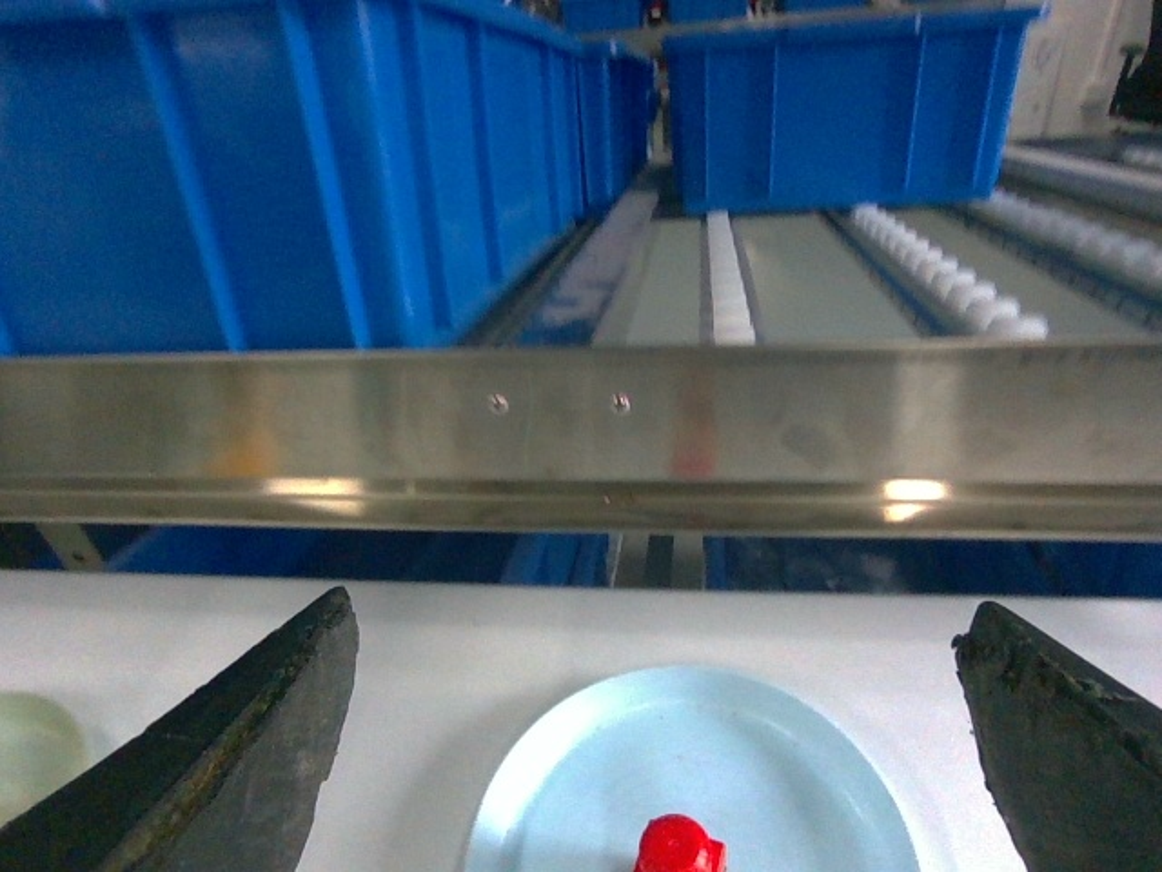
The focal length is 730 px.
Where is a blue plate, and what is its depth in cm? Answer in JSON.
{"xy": [727, 745], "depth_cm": 35.3}
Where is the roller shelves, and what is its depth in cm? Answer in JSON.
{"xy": [799, 415], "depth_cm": 33.5}
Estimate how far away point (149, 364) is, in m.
0.357
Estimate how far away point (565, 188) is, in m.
0.662
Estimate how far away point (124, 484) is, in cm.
39.8
